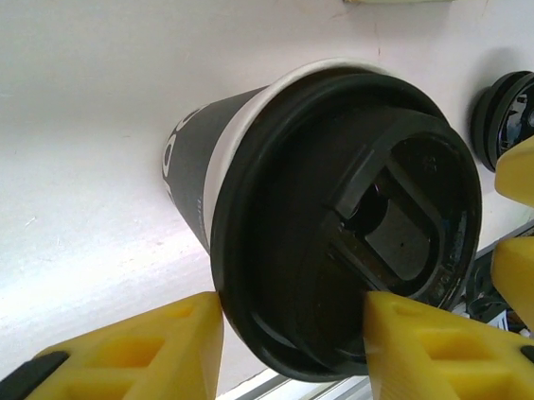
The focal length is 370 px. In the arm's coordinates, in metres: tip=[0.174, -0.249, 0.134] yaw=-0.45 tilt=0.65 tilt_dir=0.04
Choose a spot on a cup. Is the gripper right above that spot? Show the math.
Cup: at (295, 192)
Where the gripper would land: (292, 310)
Error right in the picture ≈ -0.002 m
Error up in the picture ≈ 0.032 m
Picture right, in the arm's axes = (cos(yaw), sin(yaw)) = (cos(-0.45), sin(-0.45)) = (0.900, -0.435)
Picture up, in the arm's axes = (-sin(yaw), cos(yaw)) = (0.435, 0.900)
Move = error right × picture right + error up × picture up = -0.002 × (0.900, -0.435) + 0.032 × (0.435, 0.900) = (0.012, 0.030) m
Target = tip + move = (0.174, -0.249) + (0.012, 0.030) = (0.186, -0.219) m
Length of the move = √(0.012² + 0.030²) = 0.032 m
Lined up (within 0.02 m)? 0.032 ≥ 0.02, so no
